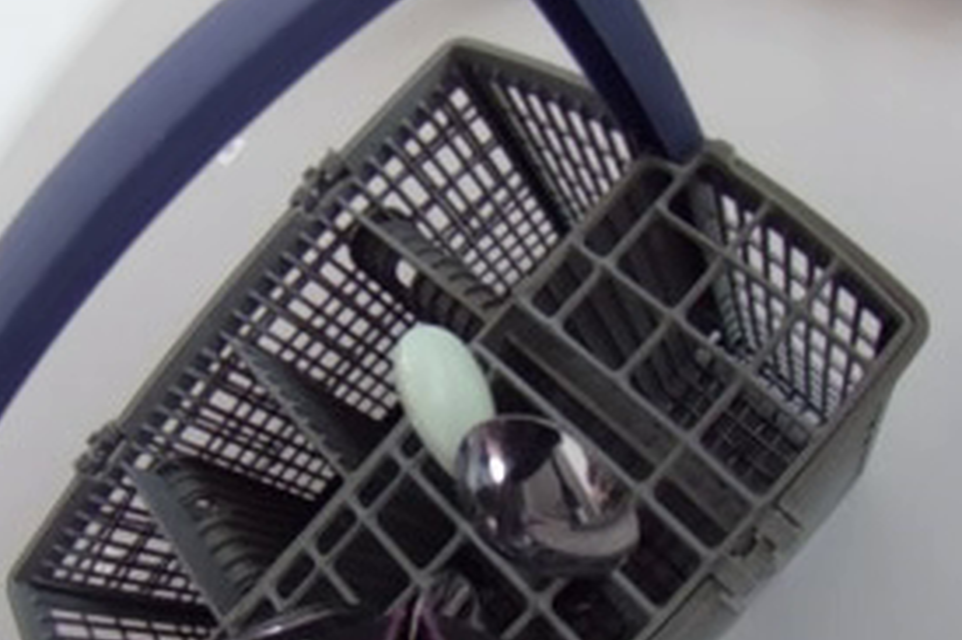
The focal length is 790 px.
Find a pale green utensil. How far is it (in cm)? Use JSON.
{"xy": [439, 386], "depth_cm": 12.0}
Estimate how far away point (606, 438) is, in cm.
15.6
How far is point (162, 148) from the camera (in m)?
0.090
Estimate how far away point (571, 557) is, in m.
0.130
